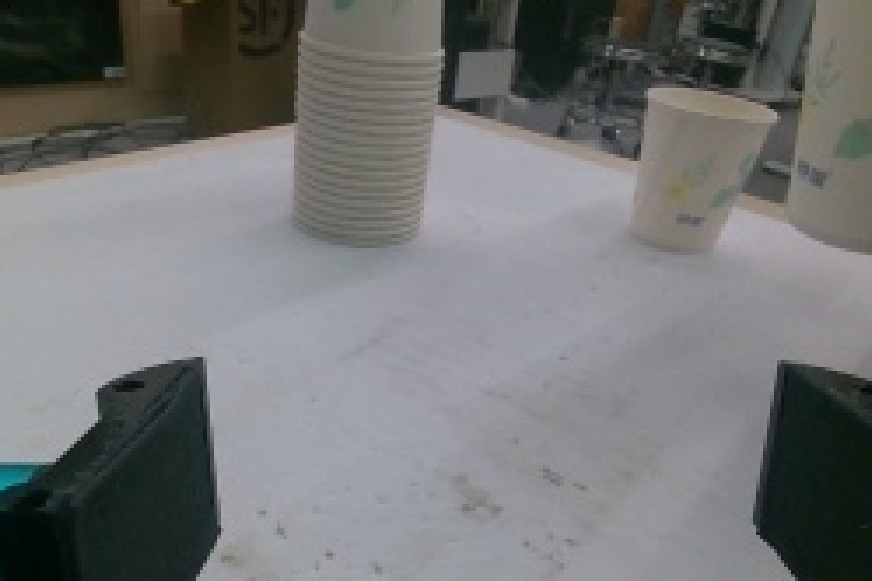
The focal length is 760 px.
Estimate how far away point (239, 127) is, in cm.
258.9
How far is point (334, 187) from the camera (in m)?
0.385
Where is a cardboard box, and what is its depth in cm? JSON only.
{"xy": [222, 57], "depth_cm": 249.3}
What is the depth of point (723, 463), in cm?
27.4
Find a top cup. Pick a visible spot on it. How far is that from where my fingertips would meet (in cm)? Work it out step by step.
Where the fingertips would meet: at (485, 448), depth ≈ 11.4 cm
Top cup: at (372, 15), depth ≈ 34.4 cm
Ahead = object depth - fingertip depth = 34.4 - 11.4 = 23.0 cm
Right of the fingertips ≈ -3.1 cm
Down from the fingertips ≈ -18.1 cm
Distance = sqrt(ahead^2 + right^2 + down^2) = sqrt(23.0^2 + (-3.1)^2 + (-18.1)^2) = 29.4 cm
